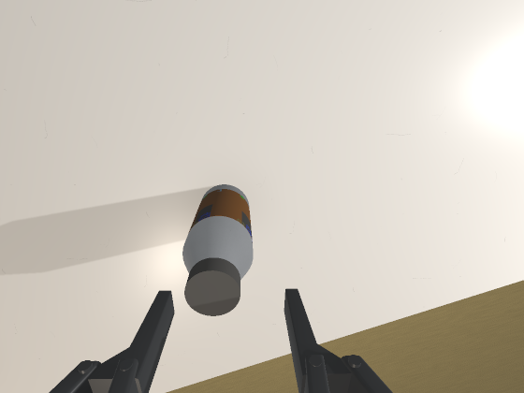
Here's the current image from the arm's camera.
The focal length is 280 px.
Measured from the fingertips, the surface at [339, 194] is 16.8 cm away.
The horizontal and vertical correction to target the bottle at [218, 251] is 0.7 cm to the left and 1.9 cm up.
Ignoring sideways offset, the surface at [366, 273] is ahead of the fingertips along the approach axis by 13.3 cm.
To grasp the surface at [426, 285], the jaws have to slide right.
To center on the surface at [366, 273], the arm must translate right.
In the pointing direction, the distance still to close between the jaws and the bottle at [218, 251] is 2.1 cm.
